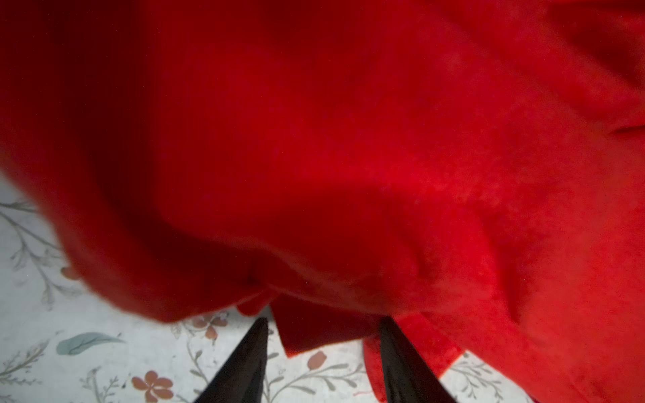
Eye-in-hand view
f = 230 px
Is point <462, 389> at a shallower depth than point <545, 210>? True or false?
false
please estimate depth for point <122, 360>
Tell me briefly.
The camera is 4.3 inches from point <122, 360>.
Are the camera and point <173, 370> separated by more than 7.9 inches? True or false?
false
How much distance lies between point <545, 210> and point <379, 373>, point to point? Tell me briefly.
~3.9 inches
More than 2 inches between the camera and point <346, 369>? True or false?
true
